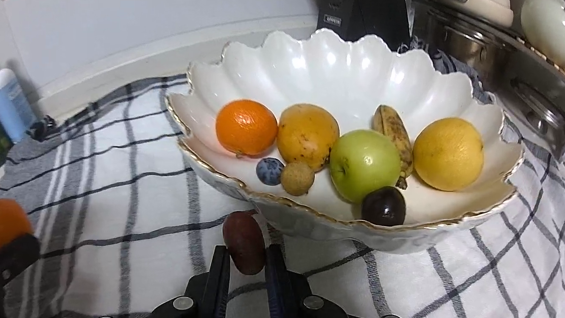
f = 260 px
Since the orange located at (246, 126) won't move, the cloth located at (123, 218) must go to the right in the image to meet it.
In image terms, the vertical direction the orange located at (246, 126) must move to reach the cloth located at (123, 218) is down.
